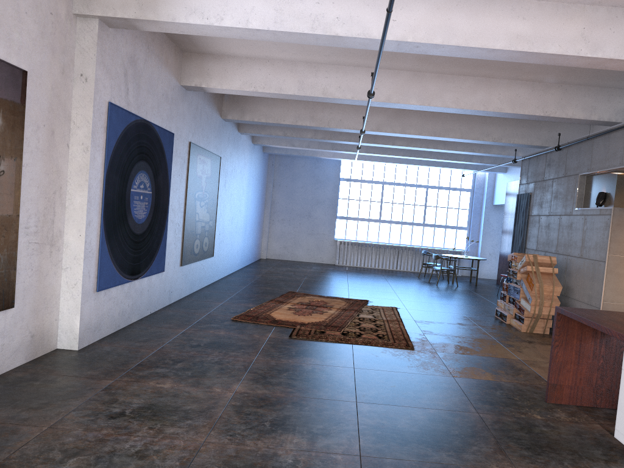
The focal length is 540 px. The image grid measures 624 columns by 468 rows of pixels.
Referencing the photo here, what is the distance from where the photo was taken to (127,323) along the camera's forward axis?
7.06 m

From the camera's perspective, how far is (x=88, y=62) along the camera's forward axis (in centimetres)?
558

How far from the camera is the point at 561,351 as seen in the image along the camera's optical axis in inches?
209

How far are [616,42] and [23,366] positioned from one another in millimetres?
6559

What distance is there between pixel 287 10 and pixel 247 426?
3.97m

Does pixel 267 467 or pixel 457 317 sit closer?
pixel 267 467

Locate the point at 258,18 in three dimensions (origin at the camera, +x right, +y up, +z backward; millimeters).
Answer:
(-776, 2287, -5432)

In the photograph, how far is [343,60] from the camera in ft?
26.2

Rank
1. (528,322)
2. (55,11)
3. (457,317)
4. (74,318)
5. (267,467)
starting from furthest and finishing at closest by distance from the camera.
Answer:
(457,317) > (528,322) > (74,318) > (55,11) > (267,467)

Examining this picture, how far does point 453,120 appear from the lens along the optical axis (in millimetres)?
11104

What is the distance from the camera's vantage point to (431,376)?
5926mm

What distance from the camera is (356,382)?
547cm

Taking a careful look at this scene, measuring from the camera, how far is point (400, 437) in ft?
13.7

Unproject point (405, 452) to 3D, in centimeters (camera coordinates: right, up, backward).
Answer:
(51, -149, -390)

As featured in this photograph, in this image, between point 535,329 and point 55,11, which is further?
point 535,329

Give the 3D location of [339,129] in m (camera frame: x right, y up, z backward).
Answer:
(0.08, 2.43, -11.26)

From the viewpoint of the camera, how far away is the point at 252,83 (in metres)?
8.32

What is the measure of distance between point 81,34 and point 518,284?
7.71 metres

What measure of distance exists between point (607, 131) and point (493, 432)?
18.3 feet

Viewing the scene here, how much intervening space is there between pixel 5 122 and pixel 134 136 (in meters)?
2.20

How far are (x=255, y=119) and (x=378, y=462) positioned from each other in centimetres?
874

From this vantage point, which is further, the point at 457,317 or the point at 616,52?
the point at 457,317

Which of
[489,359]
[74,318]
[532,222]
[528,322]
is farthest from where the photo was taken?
[532,222]
